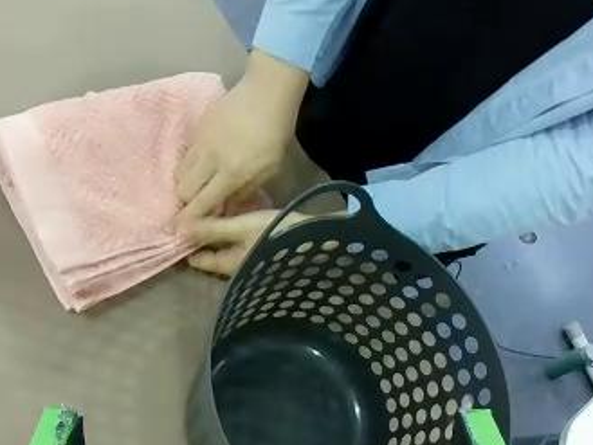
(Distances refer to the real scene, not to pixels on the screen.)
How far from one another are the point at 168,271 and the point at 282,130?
0.18 meters

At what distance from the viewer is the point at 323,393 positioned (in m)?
0.64

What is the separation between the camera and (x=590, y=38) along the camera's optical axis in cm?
48.4

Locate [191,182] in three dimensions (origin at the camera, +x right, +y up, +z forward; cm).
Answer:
(-9.9, 3.8, 61.5)

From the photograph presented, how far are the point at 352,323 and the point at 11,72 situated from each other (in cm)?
46.6

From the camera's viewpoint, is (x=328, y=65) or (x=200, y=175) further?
(x=328, y=65)

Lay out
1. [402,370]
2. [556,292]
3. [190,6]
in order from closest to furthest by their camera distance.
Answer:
[402,370]
[190,6]
[556,292]

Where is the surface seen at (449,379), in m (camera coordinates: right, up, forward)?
(0.134, -0.135, 0.545)

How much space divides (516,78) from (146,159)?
358mm

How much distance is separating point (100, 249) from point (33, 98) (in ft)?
0.73

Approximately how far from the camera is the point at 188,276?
0.65 metres

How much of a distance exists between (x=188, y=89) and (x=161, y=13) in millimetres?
186

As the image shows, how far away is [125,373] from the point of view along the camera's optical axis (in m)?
0.58

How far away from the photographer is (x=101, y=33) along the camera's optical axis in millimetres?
750

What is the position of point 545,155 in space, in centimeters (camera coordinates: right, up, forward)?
(21.8, 5.9, 54.3)

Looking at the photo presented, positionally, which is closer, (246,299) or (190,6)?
(246,299)

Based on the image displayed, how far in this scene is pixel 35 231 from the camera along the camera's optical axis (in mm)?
548

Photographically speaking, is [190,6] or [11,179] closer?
[11,179]

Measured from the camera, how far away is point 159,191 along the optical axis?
0.62m

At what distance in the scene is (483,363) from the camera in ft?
1.68

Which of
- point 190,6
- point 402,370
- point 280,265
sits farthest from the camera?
point 190,6

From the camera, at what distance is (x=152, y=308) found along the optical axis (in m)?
0.62

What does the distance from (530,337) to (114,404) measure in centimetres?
162.0
